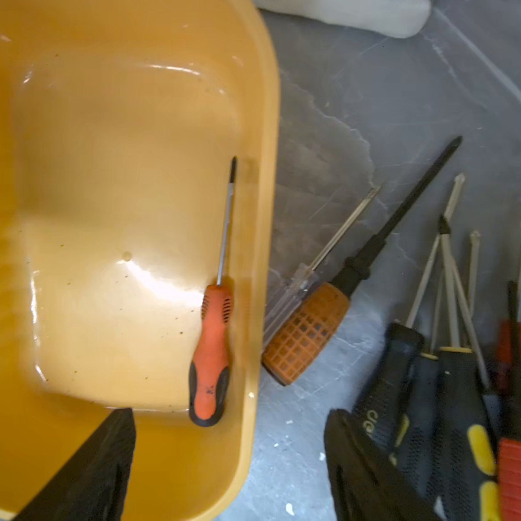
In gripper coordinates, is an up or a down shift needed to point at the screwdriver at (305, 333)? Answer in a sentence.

To aim directly at the screwdriver at (305, 333), the end effector must shift, in its own frame, down.

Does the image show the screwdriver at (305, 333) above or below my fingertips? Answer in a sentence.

In the image, the screwdriver at (305, 333) is above the fingertips.

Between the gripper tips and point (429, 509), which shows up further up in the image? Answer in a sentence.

In the image, the gripper tips appear further up.

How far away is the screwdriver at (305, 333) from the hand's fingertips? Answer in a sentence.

Measured at the fingertips, my distance to the screwdriver at (305, 333) is 97 mm.

